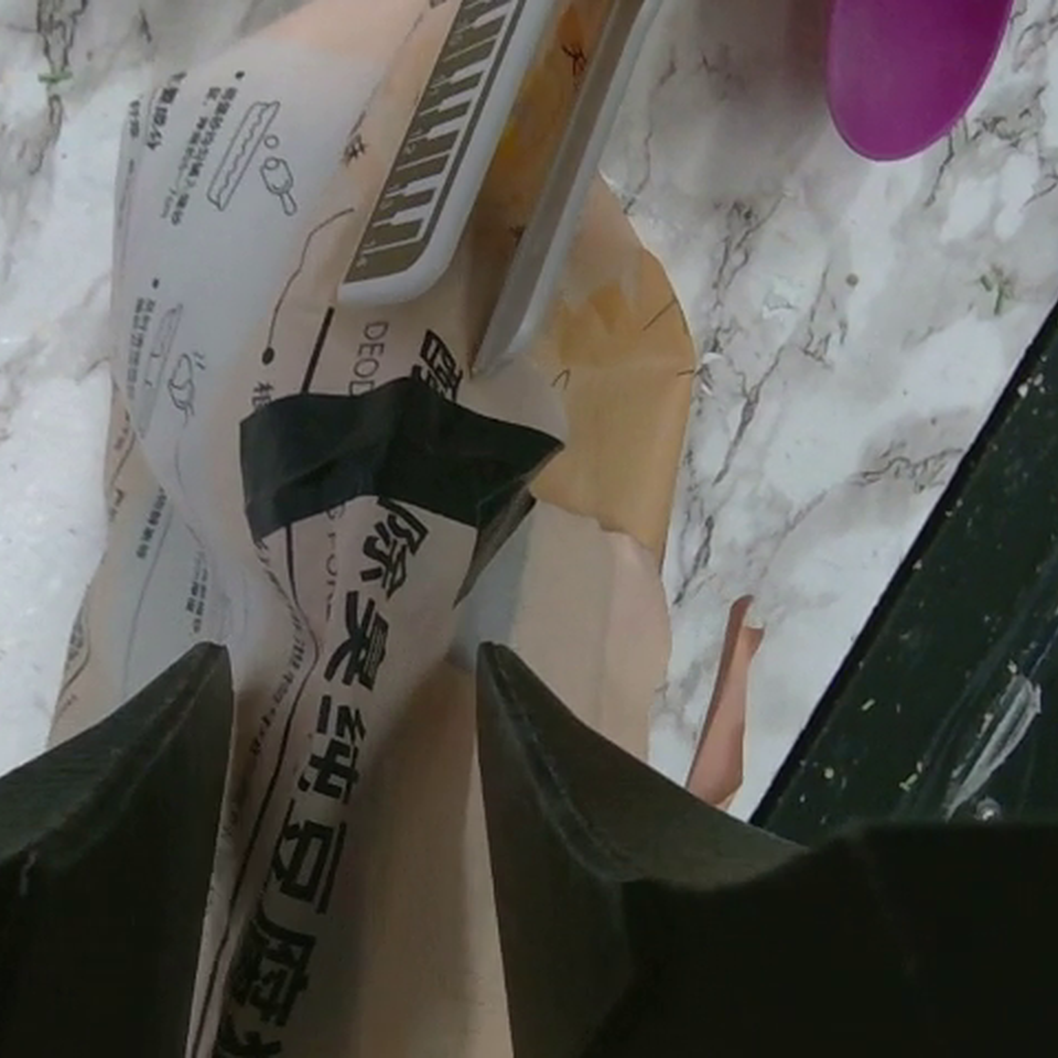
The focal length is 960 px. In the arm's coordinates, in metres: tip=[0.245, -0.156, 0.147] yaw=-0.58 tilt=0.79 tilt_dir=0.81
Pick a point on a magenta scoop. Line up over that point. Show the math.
Magenta scoop: pixel (913, 49)
Going straight down, the gripper lands at: (352, 660)
Offset right in the picture: about 0.158 m
Offset up in the picture: about 0.135 m
Picture right, in the arm's axes = (cos(yaw), sin(yaw)) = (cos(-0.58), sin(-0.58)) = (0.836, -0.548)
Picture up, in the arm's axes = (-sin(yaw), cos(yaw)) = (0.548, 0.836)
Move = offset right * picture right + offset up * picture up = 0.158 * (0.836, -0.548) + 0.135 * (0.548, 0.836) = (0.206, 0.026) m
Goal = tip + move = (0.245, -0.156) + (0.206, 0.026) = (0.451, -0.130) m
Distance to move = sqrt(0.206^2 + 0.026^2) = 0.208 m
Already lined up (within 0.02 m)? 0.208 >= 0.02, so no
